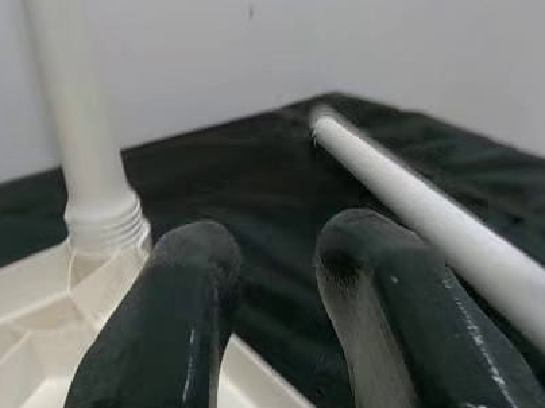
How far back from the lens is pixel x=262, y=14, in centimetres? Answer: 63.5
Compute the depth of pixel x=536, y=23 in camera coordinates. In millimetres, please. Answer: 899
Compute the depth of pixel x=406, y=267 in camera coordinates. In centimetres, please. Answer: 7.5
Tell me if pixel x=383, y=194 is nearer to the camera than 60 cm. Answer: Yes
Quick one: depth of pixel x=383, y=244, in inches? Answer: 3.2
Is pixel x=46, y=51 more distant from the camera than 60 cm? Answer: No
